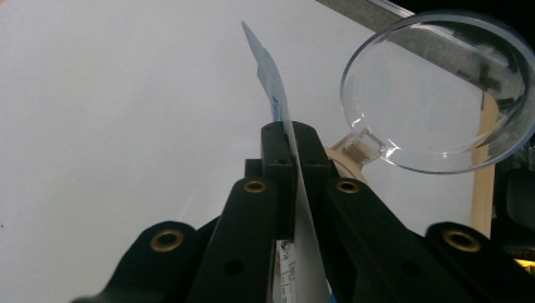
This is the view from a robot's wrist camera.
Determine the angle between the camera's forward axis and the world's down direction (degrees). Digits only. 23
